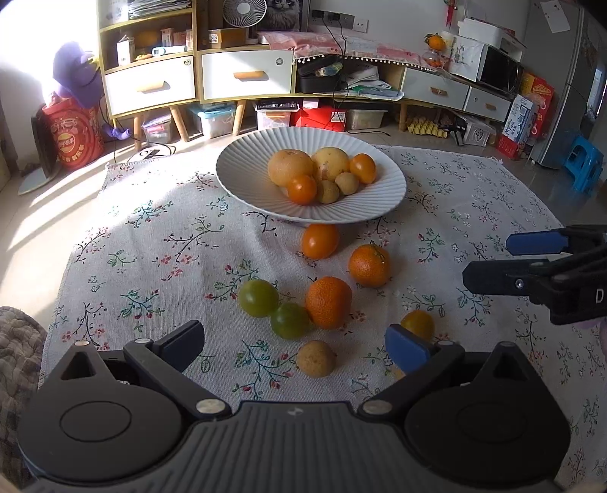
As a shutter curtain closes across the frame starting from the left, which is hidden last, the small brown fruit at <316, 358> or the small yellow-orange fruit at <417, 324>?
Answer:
the small yellow-orange fruit
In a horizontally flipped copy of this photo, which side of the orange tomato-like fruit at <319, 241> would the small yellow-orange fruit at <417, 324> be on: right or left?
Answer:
left
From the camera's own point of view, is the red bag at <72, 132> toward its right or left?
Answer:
left
